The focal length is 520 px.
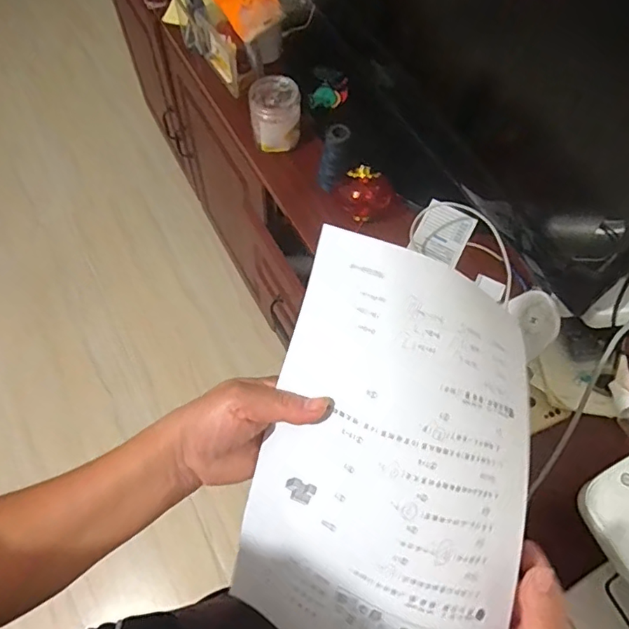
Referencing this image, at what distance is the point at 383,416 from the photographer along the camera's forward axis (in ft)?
1.075

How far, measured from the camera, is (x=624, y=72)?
2.793 feet

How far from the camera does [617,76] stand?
857 mm

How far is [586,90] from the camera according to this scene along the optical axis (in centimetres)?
88.2

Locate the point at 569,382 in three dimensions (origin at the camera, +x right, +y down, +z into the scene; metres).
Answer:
(0.351, 0.093, 0.719)

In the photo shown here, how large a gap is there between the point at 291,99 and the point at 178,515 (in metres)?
0.933

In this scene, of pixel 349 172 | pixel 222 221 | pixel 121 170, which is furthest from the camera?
pixel 121 170

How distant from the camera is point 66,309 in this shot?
1.565 m

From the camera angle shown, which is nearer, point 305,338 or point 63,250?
point 305,338

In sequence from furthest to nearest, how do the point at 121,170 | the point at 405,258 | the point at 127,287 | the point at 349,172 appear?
1. the point at 121,170
2. the point at 127,287
3. the point at 349,172
4. the point at 405,258

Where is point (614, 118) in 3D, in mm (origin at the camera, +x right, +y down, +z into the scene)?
(501, -327, 874)

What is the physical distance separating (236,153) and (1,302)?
103.6 centimetres

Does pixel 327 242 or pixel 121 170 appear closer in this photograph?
pixel 327 242

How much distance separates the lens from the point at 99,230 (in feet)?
5.529

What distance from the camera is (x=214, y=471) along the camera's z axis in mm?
354

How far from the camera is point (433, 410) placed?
1.077 feet

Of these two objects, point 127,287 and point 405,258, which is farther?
point 127,287

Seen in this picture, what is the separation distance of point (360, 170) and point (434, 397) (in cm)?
53.7

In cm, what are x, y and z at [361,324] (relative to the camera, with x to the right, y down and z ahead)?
(2.9, 0.6, 32.7)

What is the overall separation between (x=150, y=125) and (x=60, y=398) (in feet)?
2.982

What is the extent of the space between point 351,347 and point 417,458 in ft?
0.263

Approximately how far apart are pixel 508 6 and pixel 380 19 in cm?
22.2

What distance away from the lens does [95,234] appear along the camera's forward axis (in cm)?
167.8
